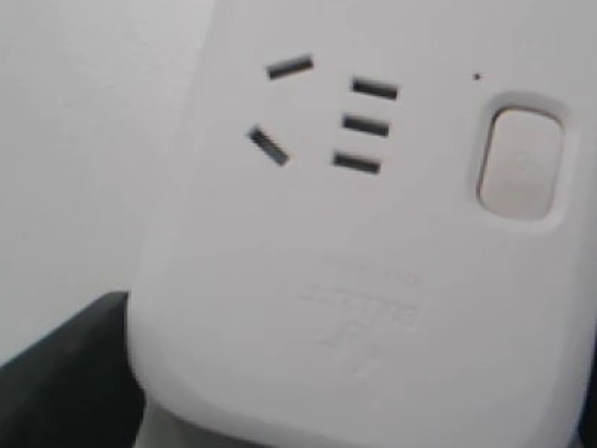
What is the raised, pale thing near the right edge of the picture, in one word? Button
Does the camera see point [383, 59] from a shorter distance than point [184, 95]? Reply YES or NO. YES
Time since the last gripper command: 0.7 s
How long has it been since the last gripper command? It has been 0.7 s since the last gripper command.
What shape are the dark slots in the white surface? They are narrow rectangles.
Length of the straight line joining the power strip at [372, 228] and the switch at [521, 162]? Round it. I get 1 inch.
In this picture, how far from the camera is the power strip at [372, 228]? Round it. The depth is 4 inches.
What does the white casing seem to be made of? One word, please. Plastic
